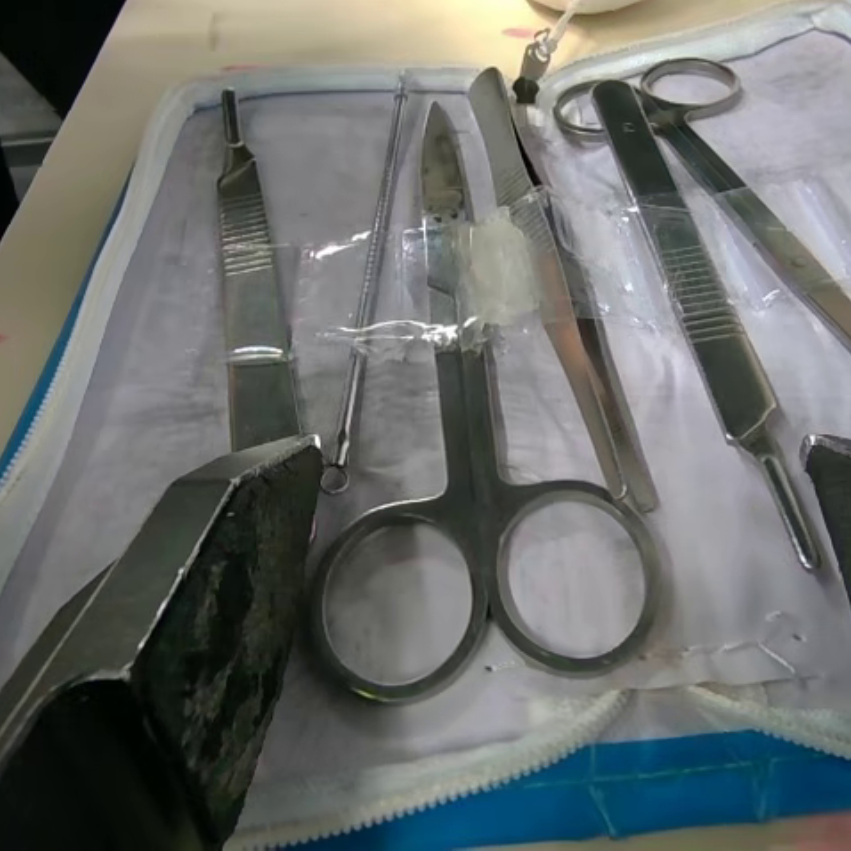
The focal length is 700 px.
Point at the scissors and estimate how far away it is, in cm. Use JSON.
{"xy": [481, 508], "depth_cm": 10.0}
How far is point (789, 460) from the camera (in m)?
0.101
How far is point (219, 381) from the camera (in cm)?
11.3
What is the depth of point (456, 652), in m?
0.088
